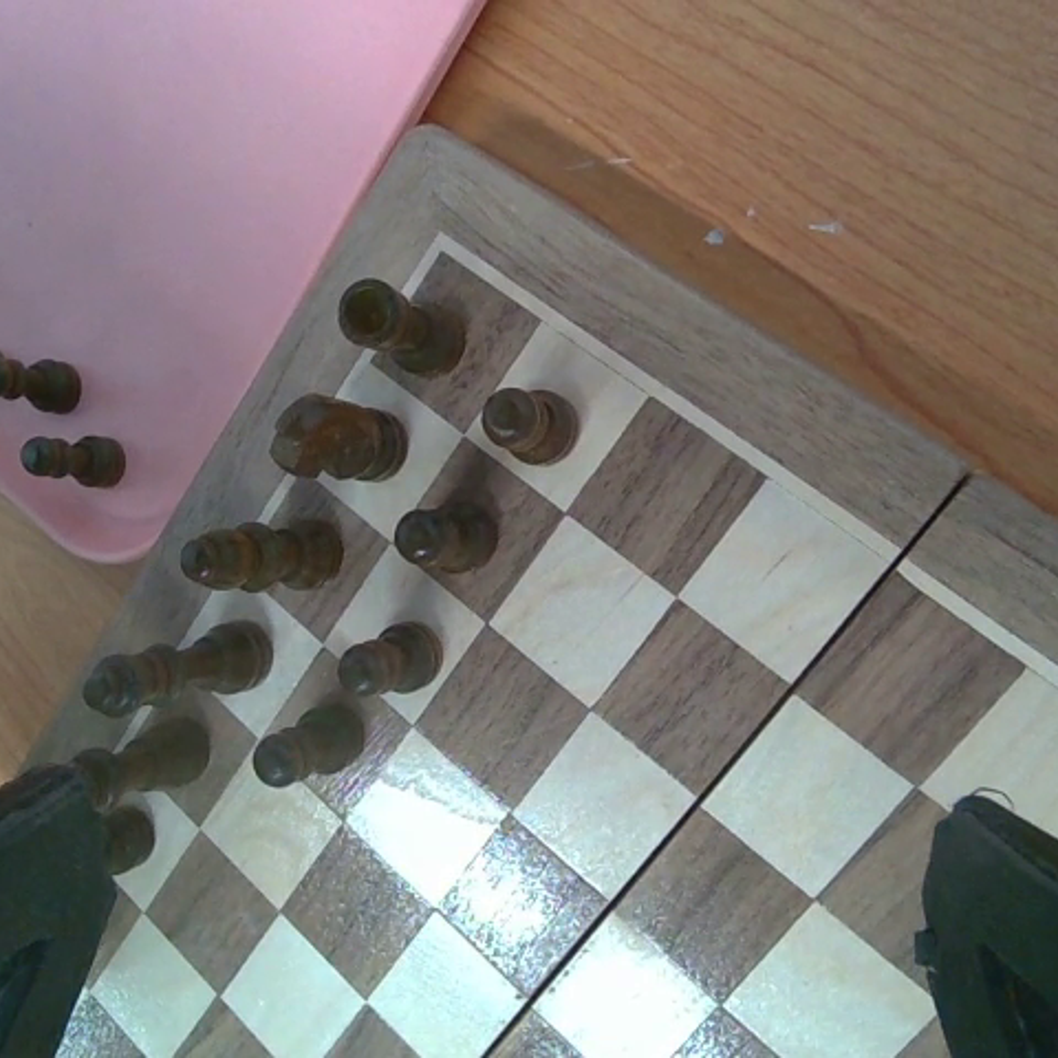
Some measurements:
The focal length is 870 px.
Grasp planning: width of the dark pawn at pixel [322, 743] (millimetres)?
13 millimetres.
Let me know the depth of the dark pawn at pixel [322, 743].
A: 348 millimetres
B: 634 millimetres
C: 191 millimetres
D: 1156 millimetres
C
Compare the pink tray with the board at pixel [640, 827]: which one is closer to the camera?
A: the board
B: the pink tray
A
